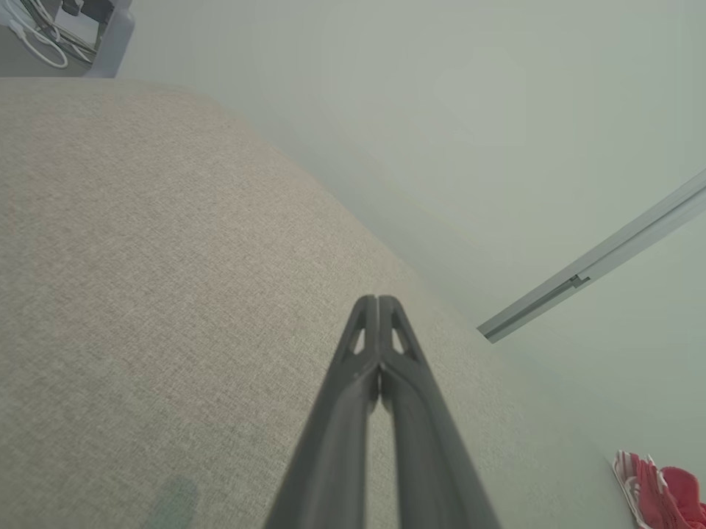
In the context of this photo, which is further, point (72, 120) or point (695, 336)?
point (695, 336)

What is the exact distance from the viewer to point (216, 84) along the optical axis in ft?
2.363

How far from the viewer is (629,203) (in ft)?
2.004

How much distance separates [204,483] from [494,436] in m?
0.255

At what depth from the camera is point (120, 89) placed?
333 mm

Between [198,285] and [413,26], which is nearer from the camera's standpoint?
[198,285]

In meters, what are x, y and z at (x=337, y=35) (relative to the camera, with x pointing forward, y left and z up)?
(0.628, 0.025, 0.392)

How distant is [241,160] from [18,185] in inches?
7.47

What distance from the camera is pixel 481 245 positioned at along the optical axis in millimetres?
717

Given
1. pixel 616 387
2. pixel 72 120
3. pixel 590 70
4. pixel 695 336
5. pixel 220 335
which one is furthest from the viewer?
pixel 616 387

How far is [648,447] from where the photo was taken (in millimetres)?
808

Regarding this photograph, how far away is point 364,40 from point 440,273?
0.459 m

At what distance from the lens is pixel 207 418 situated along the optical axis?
0.576 feet

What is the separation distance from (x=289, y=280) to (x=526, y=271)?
0.596 metres

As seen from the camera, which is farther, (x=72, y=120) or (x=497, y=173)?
(x=497, y=173)

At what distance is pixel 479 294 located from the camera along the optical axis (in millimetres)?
764

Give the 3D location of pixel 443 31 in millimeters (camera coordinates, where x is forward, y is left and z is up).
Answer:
(582, -147, 379)

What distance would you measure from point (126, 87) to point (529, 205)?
0.627 meters

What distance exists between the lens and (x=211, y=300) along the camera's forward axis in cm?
22.3

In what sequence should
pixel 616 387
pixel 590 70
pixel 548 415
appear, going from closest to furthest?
pixel 548 415 → pixel 590 70 → pixel 616 387

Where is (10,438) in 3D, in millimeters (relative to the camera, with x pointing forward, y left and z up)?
(132, 125, -63)

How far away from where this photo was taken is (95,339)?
171 mm

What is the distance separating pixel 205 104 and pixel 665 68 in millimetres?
667
